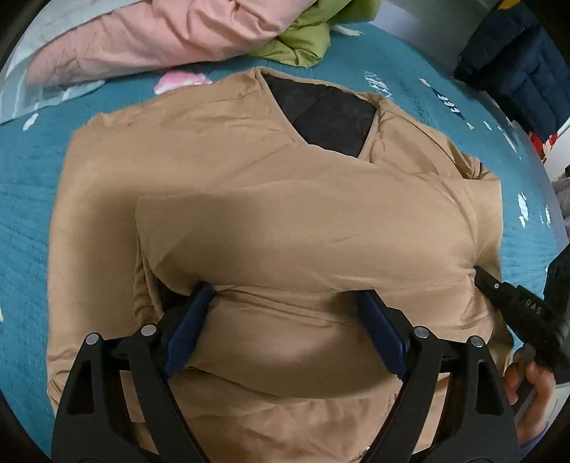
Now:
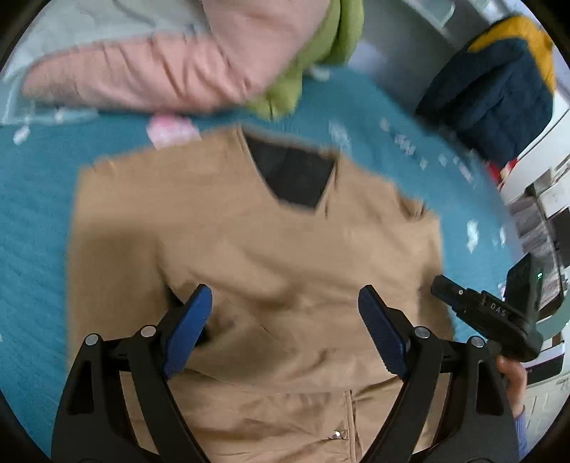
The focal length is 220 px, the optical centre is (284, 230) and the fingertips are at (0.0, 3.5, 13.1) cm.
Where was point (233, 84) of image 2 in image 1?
[245, 23]
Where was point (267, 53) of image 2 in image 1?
out of view
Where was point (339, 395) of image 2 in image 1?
[381, 402]
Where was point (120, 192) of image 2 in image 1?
[114, 148]
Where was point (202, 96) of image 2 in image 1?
[209, 39]
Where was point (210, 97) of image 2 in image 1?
[218, 38]
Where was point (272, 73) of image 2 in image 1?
[290, 12]
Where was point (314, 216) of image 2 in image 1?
[358, 161]
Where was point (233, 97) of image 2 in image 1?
[247, 35]
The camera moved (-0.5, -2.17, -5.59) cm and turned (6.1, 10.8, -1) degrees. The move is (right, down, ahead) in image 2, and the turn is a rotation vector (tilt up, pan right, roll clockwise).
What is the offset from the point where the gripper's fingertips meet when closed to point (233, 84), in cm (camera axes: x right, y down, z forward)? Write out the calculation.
Match in image 1: (245, 23)
Lens distortion: too large to triangulate
Estimated depth ≈ 20.9 cm
Right of the camera ≈ -6.0 cm
Down from the camera ≈ -16.8 cm
Offset = (right, down, depth) - fingertips = (-6.0, -16.8, 20.9) - (0.0, 3.5, 13.1) = (-6.0, -20.3, 7.8) cm
Would the fingertips close on that exact spot? no
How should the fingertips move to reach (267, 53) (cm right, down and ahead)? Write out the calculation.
Match in image 1: out of view, so can't triangulate
Estimated depth ≈ 19.2 cm
Right of the camera ≈ -2.0 cm
Down from the camera ≈ -20.4 cm
Offset = (right, down, depth) - fingertips = (-2.0, -20.4, 19.2) - (0.0, 3.5, 13.1) = (-2.0, -23.9, 6.1) cm
Would the fingertips close on that exact spot? no
